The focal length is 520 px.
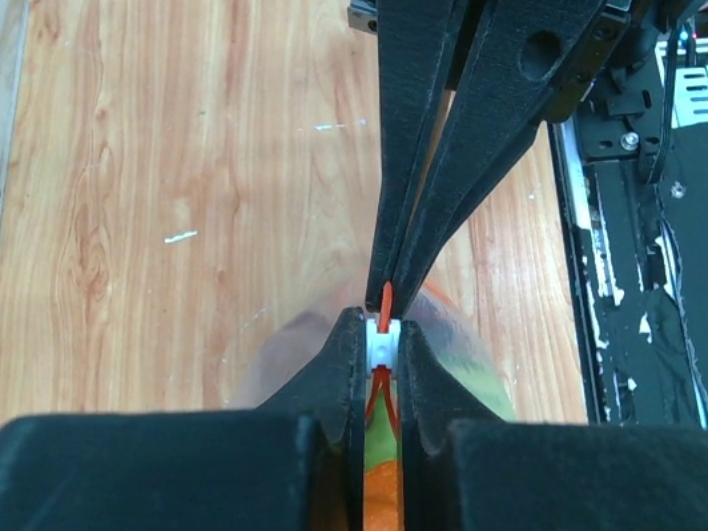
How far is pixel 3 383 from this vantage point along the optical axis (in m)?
0.405

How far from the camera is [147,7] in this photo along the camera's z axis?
0.470 metres

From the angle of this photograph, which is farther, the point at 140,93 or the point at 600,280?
the point at 140,93

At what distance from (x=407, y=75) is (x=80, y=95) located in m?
0.436

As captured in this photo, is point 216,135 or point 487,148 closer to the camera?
point 487,148

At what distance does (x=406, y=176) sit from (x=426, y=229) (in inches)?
0.56

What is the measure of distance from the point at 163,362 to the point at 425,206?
32.4 centimetres

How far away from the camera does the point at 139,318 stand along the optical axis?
40.4 cm

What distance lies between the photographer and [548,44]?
10.2 centimetres

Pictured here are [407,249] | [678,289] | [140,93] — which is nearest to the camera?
[407,249]

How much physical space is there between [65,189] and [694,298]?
49.3cm

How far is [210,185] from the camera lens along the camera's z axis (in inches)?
16.64

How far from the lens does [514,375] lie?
0.361 m

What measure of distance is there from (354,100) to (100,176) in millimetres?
218

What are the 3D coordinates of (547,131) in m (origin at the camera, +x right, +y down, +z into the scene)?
(0.155, -0.107, 0.404)

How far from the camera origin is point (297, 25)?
0.448m

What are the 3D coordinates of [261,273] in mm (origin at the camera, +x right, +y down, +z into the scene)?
(-70, 6, 401)

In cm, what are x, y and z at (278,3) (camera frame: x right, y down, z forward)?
(-6.6, -23.0, 45.5)

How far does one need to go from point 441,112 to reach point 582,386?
0.981 ft

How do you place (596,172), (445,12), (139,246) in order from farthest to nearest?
(139,246)
(596,172)
(445,12)

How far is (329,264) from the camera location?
0.396m

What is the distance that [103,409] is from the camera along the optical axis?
391mm

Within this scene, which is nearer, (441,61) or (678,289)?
(441,61)
